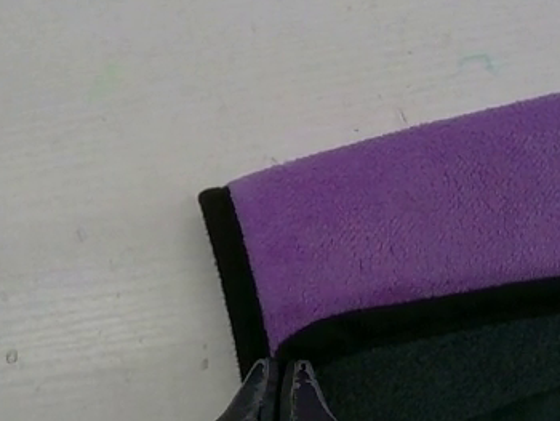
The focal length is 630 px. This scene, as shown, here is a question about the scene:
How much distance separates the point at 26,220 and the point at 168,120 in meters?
0.061

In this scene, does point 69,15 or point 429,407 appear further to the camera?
point 69,15

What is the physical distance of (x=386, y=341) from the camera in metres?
0.193

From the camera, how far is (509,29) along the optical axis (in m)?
0.242

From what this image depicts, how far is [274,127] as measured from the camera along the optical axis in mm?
233

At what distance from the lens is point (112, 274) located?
0.713 feet

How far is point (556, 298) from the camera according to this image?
0.196m

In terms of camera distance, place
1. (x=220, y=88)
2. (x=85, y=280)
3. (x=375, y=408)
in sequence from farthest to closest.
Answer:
(x=220, y=88) → (x=85, y=280) → (x=375, y=408)

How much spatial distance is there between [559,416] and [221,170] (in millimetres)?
141

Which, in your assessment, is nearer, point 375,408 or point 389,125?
point 375,408

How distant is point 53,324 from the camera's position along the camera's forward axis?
213 mm

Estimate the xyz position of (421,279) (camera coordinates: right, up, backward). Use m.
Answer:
(0.046, -0.022, -0.198)

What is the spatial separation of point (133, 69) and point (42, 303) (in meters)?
0.092

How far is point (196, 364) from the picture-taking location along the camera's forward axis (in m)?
0.206

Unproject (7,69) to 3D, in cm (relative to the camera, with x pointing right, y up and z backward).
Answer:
(-10.2, 5.2, -24.5)

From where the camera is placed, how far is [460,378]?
0.191m

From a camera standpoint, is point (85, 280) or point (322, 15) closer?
point (85, 280)

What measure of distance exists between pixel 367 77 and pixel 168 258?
99 millimetres

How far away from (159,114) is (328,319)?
0.329ft

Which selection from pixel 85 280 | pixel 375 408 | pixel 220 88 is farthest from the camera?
pixel 220 88

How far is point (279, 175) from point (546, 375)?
10.8 centimetres

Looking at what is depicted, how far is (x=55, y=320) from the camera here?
21.3 cm

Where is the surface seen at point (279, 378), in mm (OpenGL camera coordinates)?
(0, -36, -132)
